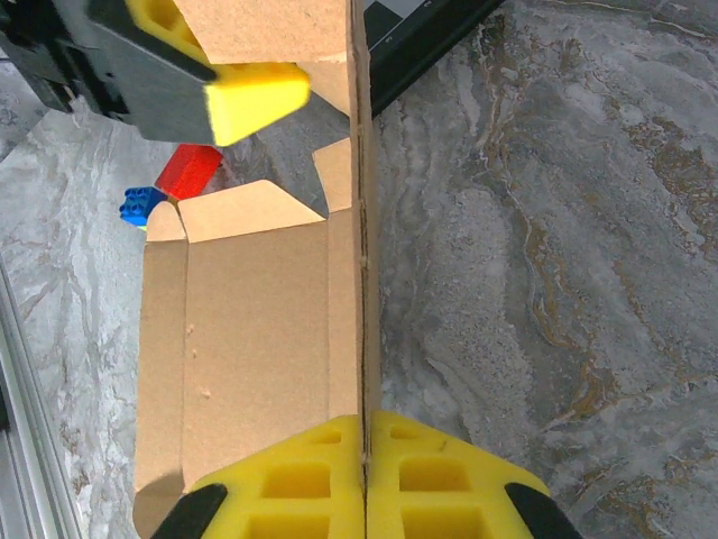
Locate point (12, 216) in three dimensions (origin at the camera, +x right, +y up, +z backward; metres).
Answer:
(-0.449, 0.070, -0.560)

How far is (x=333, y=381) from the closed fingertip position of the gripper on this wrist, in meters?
0.143

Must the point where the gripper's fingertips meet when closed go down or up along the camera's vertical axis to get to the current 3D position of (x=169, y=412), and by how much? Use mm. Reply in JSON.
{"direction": "down", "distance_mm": 45}

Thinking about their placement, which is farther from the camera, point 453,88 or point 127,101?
point 453,88

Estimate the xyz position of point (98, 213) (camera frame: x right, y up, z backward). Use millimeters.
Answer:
(-294, 63, -487)

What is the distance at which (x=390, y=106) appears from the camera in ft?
1.217

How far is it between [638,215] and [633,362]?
3.54 inches

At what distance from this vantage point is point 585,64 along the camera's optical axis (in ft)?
1.026

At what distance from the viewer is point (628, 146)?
281mm

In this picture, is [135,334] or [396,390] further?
[135,334]

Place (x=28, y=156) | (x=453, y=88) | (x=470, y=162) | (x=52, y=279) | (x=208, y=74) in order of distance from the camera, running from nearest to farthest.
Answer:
1. (x=208, y=74)
2. (x=470, y=162)
3. (x=453, y=88)
4. (x=52, y=279)
5. (x=28, y=156)

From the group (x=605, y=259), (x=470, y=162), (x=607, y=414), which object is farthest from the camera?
(x=470, y=162)

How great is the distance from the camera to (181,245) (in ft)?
0.887

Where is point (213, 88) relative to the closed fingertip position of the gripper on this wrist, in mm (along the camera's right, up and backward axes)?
(-47, 93, -44)

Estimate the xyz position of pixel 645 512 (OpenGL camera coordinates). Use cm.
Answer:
(14.4, -12.2, -21.8)

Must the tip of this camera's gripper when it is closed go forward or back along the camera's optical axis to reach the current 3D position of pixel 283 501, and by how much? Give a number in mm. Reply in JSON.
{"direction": "back", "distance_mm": 33}

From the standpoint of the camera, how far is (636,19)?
30.8 centimetres

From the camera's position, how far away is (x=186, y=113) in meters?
0.151

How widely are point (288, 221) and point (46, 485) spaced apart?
34.3cm

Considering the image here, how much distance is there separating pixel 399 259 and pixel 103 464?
30.3 cm

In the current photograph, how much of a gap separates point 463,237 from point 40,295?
46.2 cm

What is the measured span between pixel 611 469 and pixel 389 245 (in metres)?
0.193

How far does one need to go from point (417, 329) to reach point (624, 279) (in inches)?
5.07

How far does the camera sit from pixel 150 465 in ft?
0.792

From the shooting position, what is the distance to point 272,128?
42.0cm

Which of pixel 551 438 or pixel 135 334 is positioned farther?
pixel 135 334

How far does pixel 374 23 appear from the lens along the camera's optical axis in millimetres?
354
